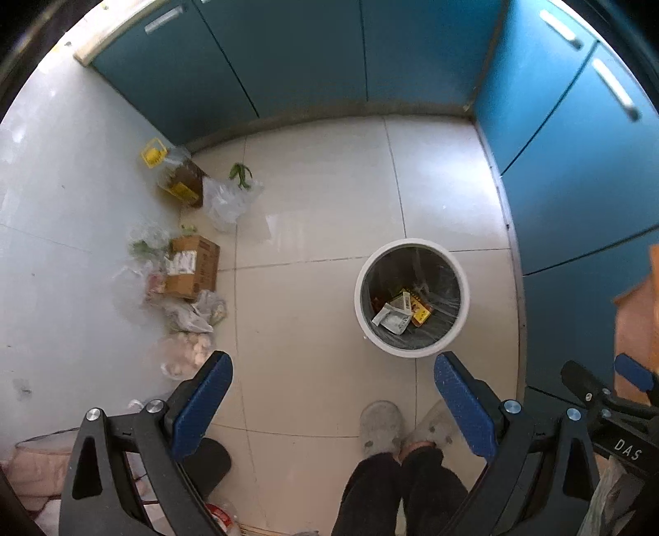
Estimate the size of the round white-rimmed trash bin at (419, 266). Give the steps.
Actual span ≈ 23.1 cm
Edges: (412, 238), (412, 358)
Span in pixels = 358 - 238 = 120 px
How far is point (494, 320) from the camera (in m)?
0.632
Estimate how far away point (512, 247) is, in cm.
63.4
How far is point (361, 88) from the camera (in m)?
0.636
